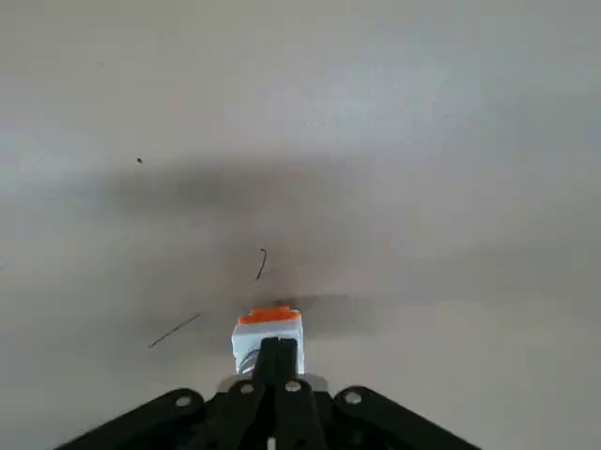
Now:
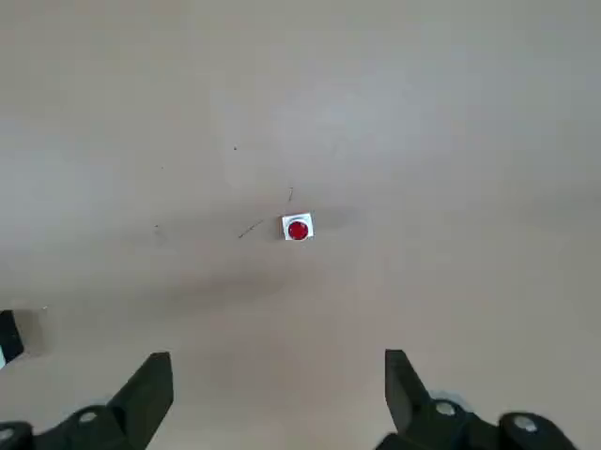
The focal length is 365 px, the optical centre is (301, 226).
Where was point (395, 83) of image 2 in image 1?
[517, 24]
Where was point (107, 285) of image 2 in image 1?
out of view
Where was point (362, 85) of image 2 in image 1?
[439, 25]
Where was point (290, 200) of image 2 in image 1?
[258, 278]
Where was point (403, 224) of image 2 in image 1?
[496, 334]
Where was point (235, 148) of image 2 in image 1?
[138, 159]
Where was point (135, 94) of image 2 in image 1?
out of view
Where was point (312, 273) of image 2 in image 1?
hidden
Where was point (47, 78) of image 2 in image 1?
out of view
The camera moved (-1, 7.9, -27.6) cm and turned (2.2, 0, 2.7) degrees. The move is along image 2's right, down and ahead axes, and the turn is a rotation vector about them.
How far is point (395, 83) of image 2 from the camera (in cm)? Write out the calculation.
Match in image 1: (517, 24)
Lens distortion: small
Corrected for the turn = (517, 24) rotated by (-2.2, 0, -2.7) degrees = (503, 32)
Disparity in x = 503 - 395 = 108 px
Pixels from centre = 503 - 301 = 202 px
Depth = (focal length * move right - pixels from centre * move ahead) / disparity = (365 * (-1) - 202 * (-27.6)) / 108 = (-365 - (-5575.2)) / 108 = 5210.2 / 108 = 48.2 cm
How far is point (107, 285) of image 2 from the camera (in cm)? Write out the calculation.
Match in image 1: out of view, so can't triangulate
Estimated depth ~ 52.5 cm
